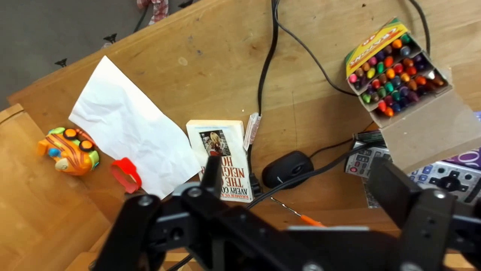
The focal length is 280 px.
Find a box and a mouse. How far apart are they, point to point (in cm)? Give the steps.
Box: pixel (431, 132), depth ≈ 24.9 cm
Mouse: pixel (293, 165), depth ≈ 47.9 cm
Gap in the image plane ≈ 9.8 cm
Depth gap = 47.9 - 24.9 = 23.0 cm
Distance = √(gap in the image plane² + depth gap²) = √(9.8² + 23.0²) = 25.0 cm
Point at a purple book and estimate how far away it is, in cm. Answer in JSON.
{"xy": [468, 159], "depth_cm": 32.9}
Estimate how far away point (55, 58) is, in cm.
155.0
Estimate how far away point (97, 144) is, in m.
0.63
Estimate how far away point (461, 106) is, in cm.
23.9
